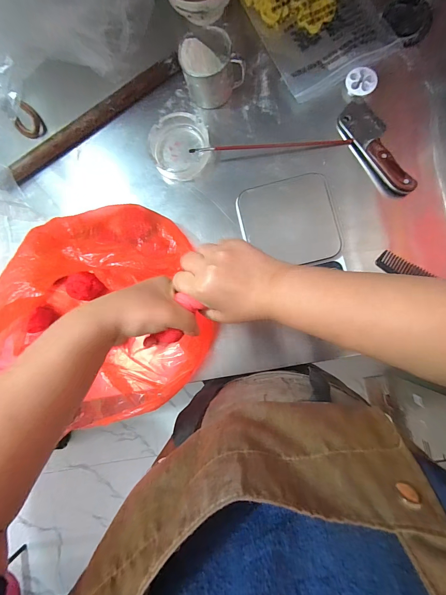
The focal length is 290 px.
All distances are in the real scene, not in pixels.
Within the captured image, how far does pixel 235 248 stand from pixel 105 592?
0.842 ft

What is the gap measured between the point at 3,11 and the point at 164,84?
244 millimetres

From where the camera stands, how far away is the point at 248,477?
147 mm

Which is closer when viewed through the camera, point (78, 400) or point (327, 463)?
point (327, 463)

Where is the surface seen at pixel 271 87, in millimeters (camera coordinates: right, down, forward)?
(86, -373, 516)

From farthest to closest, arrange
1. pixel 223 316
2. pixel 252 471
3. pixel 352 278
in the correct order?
pixel 223 316 > pixel 352 278 > pixel 252 471

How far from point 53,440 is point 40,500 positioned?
146.2cm

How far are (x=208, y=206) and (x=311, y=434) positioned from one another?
1.378 ft

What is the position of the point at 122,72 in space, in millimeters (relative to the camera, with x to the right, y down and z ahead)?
(-191, -429, 556)

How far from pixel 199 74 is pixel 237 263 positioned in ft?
1.24

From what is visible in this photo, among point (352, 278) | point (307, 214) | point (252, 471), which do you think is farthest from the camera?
point (307, 214)

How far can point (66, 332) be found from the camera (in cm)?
24.6

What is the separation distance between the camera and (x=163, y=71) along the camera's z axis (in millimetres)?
531

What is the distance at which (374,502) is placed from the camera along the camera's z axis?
0.15m

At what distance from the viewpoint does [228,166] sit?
50.8 centimetres

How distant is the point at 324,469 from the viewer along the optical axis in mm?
167

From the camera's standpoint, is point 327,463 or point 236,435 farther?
point 236,435

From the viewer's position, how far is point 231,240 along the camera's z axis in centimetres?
29.8

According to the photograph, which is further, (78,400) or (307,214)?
(307,214)

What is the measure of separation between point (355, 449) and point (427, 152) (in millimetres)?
854

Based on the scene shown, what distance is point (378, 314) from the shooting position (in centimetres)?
23.1

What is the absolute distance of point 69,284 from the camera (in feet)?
1.54

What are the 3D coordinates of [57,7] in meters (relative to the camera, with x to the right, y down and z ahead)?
(-0.266, -0.467, 0.468)
